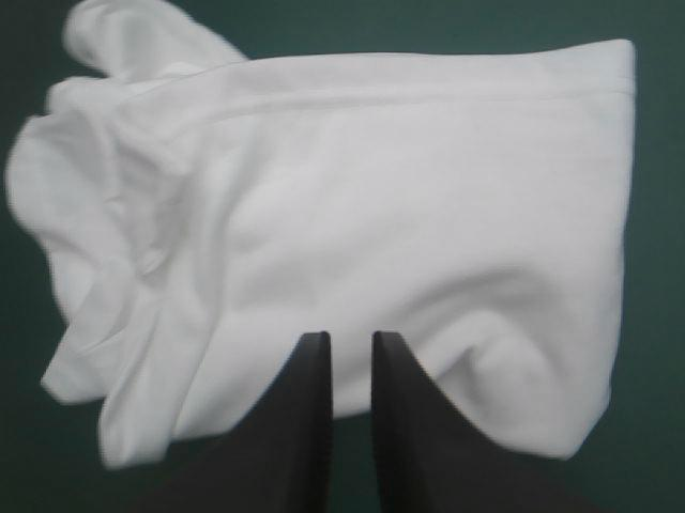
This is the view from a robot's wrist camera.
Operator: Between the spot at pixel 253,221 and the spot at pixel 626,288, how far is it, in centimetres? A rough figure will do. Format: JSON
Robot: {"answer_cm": 17}
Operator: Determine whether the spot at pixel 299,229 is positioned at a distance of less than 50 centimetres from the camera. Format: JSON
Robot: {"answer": true}
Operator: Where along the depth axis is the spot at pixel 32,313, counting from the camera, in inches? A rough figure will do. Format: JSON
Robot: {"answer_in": 13}
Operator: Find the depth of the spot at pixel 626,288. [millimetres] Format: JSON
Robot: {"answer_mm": 233}
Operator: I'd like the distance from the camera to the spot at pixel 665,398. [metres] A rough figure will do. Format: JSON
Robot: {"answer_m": 0.23}
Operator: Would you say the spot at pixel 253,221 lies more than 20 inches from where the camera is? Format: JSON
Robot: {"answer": false}
